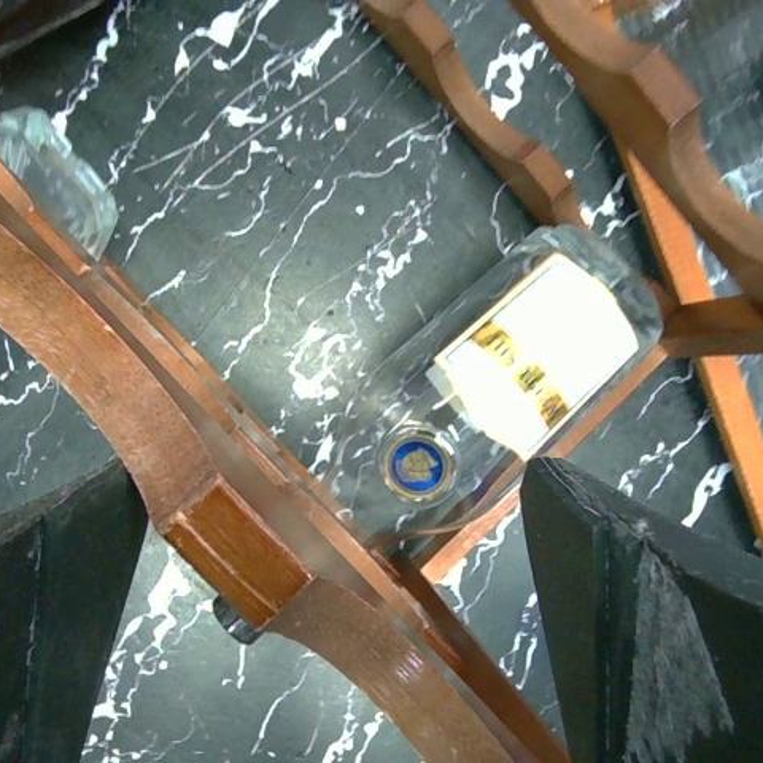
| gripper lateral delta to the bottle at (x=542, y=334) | right by 87 millimetres |
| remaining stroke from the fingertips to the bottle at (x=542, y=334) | 137 millimetres |
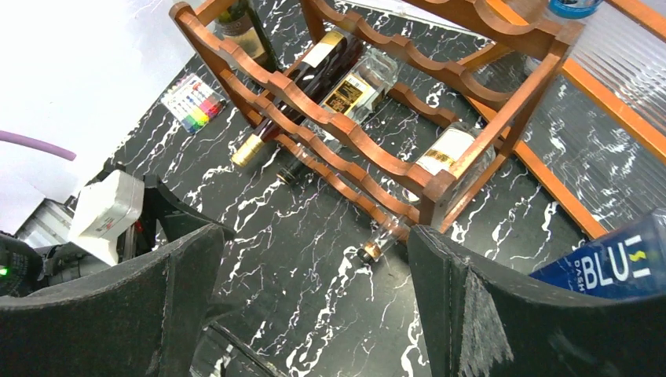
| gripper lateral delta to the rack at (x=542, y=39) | right by 222 millimetres |
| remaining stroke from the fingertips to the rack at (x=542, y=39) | 252 millimetres |
